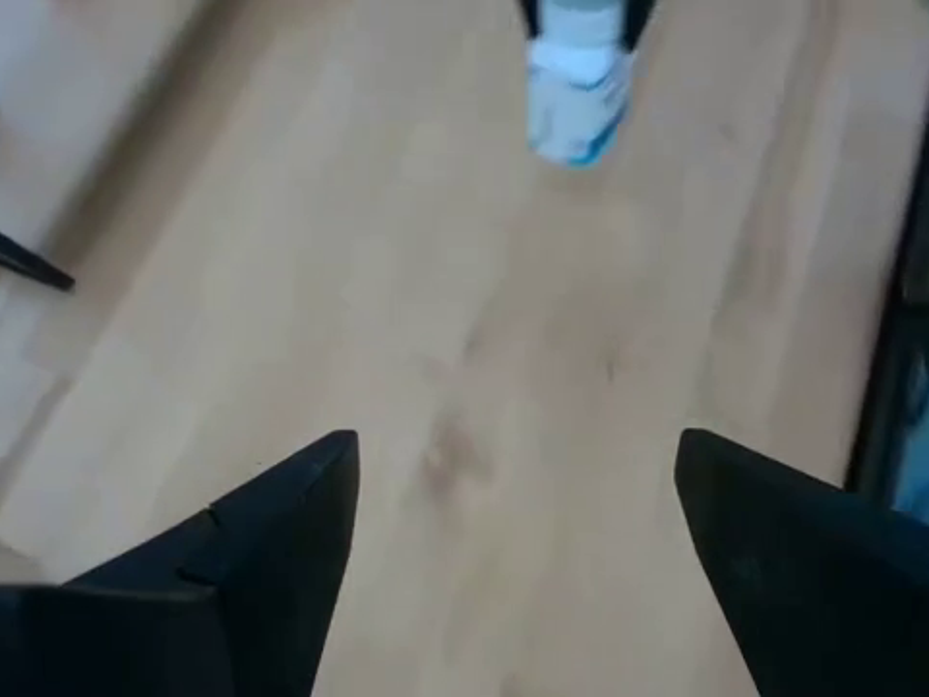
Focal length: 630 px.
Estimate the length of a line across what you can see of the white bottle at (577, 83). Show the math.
Actual size ≈ 4.8 cm
Endpoints: (529, 83), (629, 83)
Size in the image = 629 − 529 = 100 px
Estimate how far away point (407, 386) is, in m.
0.404
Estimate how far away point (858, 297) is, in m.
0.403
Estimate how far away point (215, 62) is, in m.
0.491
